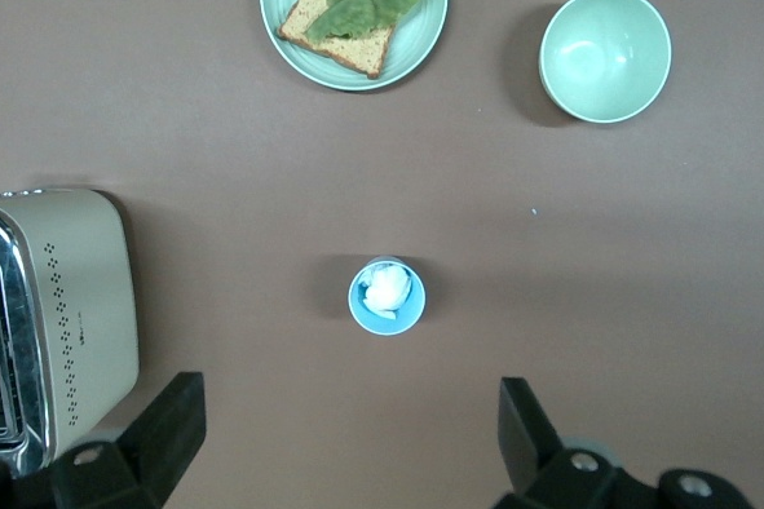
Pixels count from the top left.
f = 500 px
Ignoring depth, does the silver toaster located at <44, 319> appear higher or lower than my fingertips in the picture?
higher
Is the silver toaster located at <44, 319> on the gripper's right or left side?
left
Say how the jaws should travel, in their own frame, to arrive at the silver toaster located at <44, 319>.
27.6 cm to the left, 4.8 cm down, 25.0 cm forward
